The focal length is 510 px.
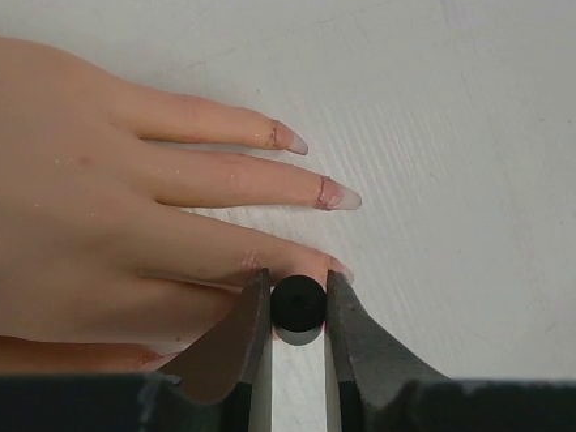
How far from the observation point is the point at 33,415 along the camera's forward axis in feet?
0.110

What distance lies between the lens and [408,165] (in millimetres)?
210

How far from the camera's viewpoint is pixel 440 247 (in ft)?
0.717

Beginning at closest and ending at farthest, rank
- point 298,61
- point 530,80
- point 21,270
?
point 21,270
point 298,61
point 530,80

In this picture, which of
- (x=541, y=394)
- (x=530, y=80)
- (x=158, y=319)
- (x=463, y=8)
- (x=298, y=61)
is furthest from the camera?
(x=530, y=80)

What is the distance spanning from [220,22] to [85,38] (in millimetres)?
44

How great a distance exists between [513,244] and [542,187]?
36 mm

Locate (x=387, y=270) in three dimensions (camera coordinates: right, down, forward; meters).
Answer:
(0.040, 0.022, 0.204)

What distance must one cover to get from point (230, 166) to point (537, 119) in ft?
0.584

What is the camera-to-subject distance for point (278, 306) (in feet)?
0.437

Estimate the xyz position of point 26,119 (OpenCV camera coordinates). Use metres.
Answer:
(-0.056, -0.021, 0.112)

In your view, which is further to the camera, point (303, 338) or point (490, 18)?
point (490, 18)

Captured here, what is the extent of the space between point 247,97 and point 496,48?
0.437 ft

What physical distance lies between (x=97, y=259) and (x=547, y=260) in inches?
8.69

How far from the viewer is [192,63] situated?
16.8 centimetres

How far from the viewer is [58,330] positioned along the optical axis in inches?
4.82

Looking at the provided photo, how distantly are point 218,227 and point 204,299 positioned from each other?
0.021 metres

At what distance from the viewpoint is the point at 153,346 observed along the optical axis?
0.486 feet

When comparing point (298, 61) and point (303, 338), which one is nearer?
point (303, 338)

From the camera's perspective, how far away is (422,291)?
21.3cm

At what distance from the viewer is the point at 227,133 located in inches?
5.85

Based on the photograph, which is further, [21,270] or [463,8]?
[463,8]

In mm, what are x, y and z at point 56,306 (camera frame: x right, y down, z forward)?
(-53, 21, 119)
